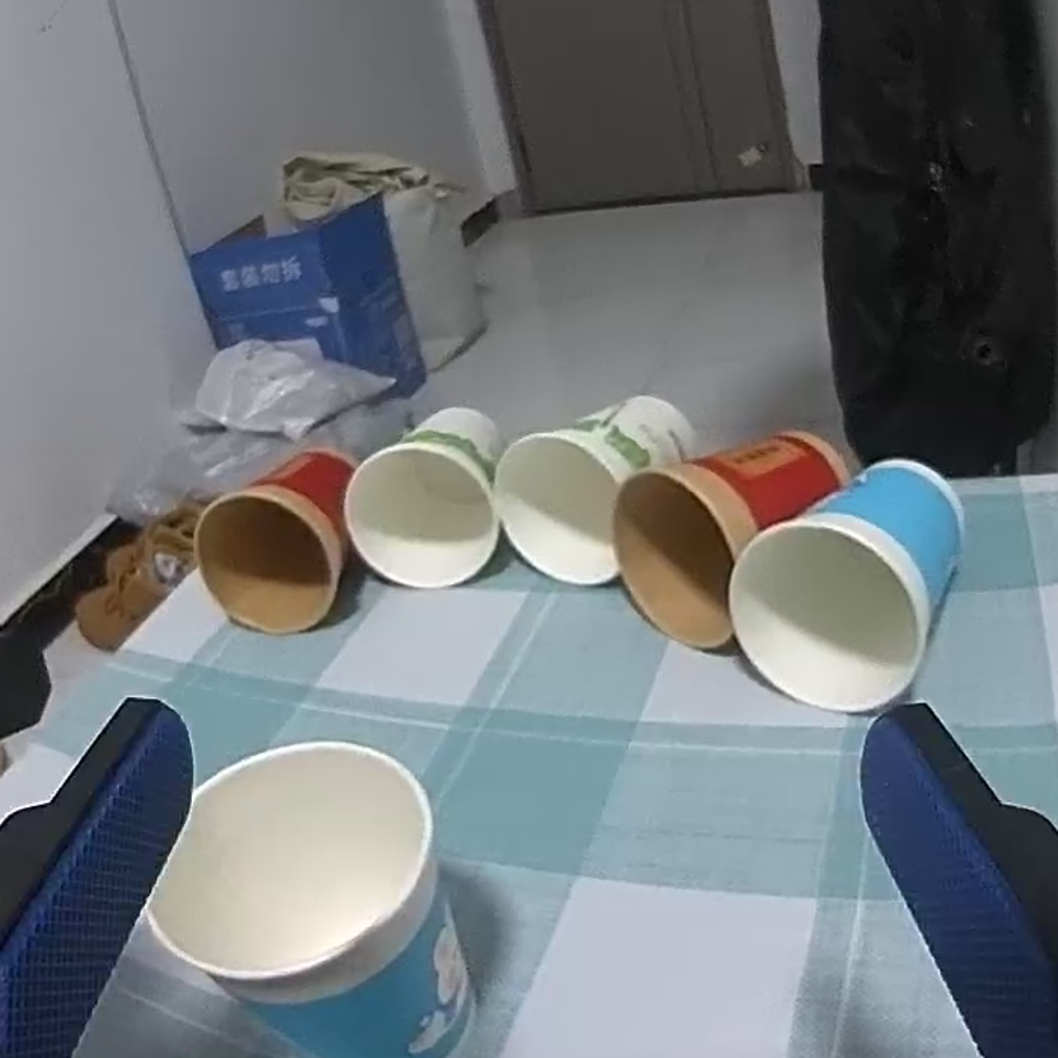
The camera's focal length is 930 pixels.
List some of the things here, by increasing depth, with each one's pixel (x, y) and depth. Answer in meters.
blue paper cup: [835, 604]; 0.310 m
red paper cup: [679, 530]; 0.384 m
white green paper cup: [557, 491]; 0.408 m
white green paper cup: [421, 510]; 0.430 m
red paper cup: [272, 551]; 0.452 m
white plastic bag: [287, 390]; 1.459 m
blue cardboard box: [335, 284]; 1.535 m
white plastic bag: [438, 279]; 1.822 m

